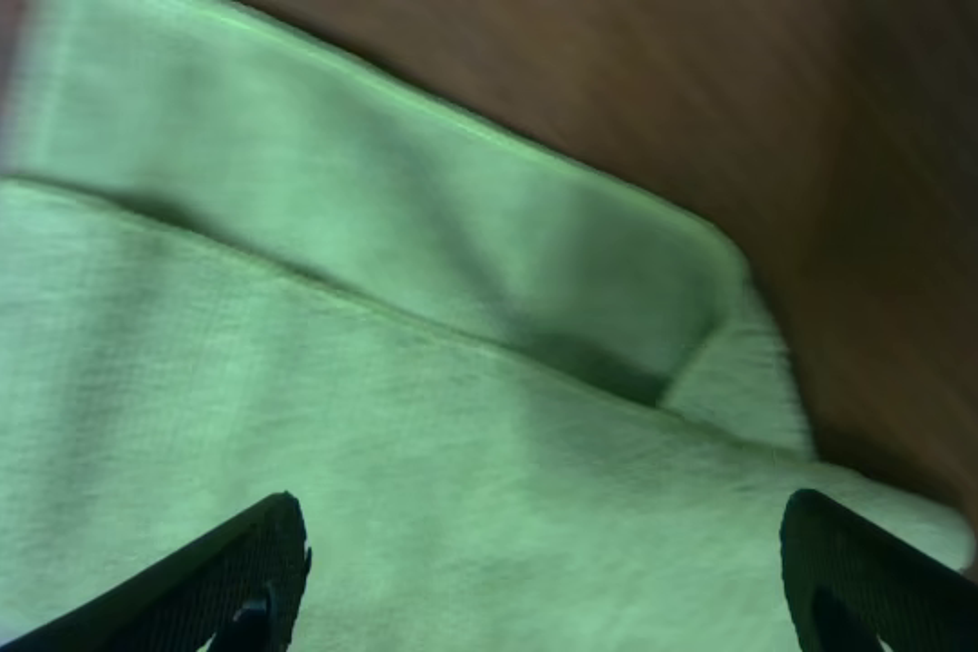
You're looking through the wrist camera. How would you move to aim straight at the green cloth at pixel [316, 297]?
A: right: 0.060 meters, up: 0.011 meters
B: left: 0.060 meters, up: 0.011 meters
B
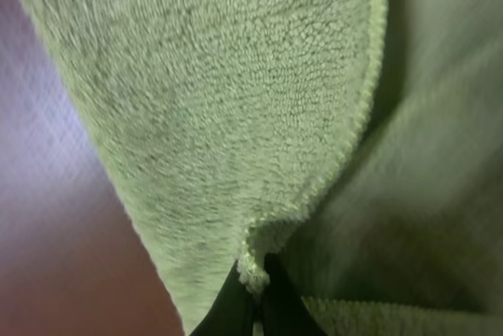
You're looking through the wrist camera. How would you move to aim straight at the green cloth at pixel [222, 88]?
A: left: 0.011 meters, down: 0.052 meters
B: left: 0.011 meters, up: 0.052 meters
B
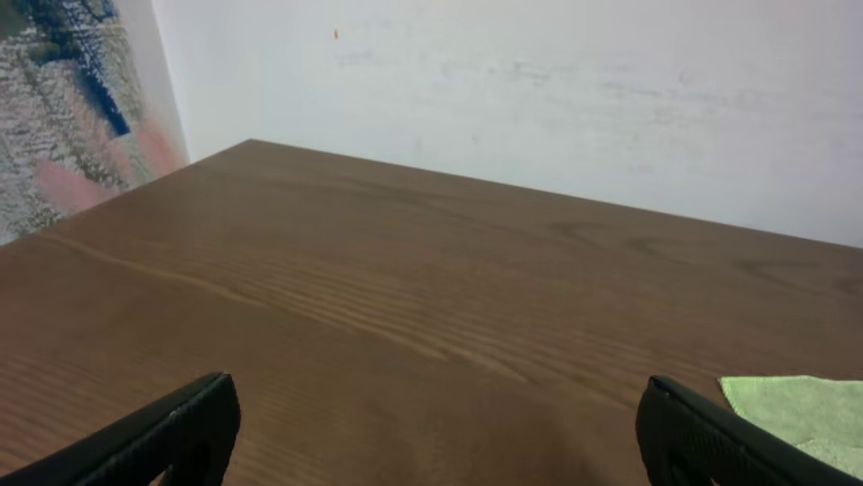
You're looking through the wrist camera. How would you move to aim straight at the green cloth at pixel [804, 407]?
A: left: 0.263 meters, down: 0.169 meters
B: left: 0.263 meters, up: 0.169 meters
C: right: 0.263 meters, up: 0.169 meters
D: right: 0.263 meters, down: 0.169 meters
D
